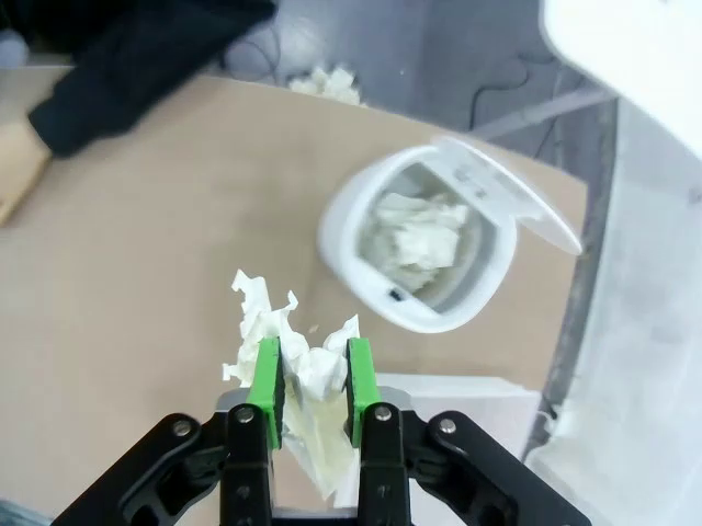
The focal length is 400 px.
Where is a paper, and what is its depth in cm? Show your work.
Pixel: (410, 232)
Edge pixels: (371, 217), (455, 256)
Size in pixels = sqrt((455 - 371)**2 + (256 - 217)**2) = 93 px
Real size ~ 8.1 cm
Distance = focal length * real size / size in pixels = 400 * 8.1 / 93 = 34.8 cm
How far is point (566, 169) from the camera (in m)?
1.458
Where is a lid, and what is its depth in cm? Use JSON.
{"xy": [538, 207], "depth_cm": 19.7}
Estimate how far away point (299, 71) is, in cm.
118.6
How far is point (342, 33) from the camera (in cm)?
119.7
